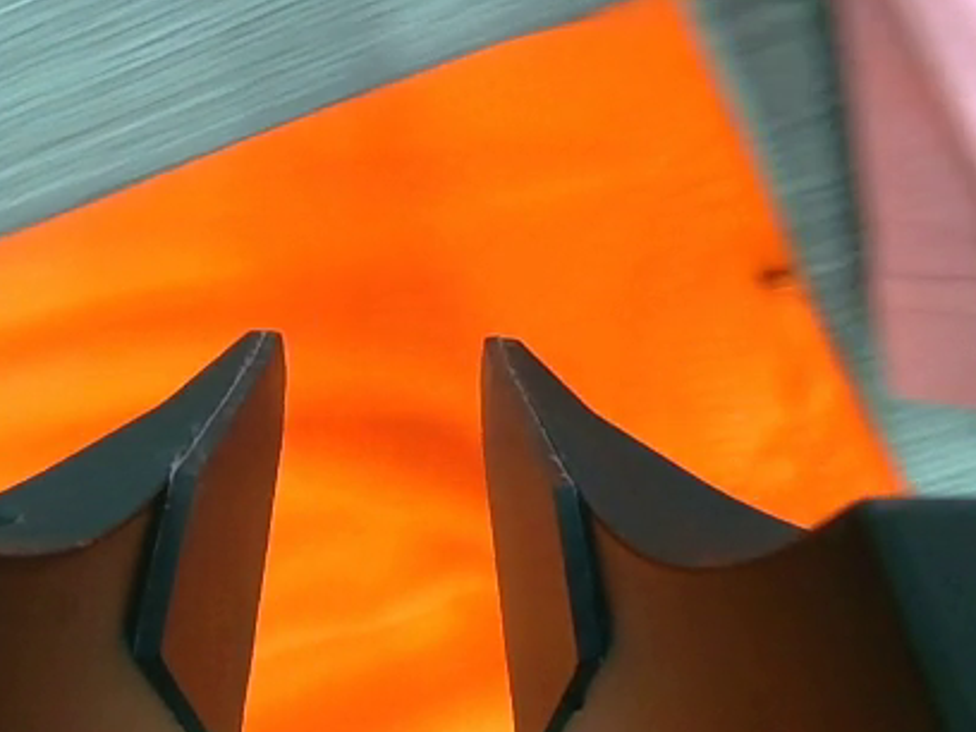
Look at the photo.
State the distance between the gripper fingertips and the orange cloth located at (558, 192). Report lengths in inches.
3.0

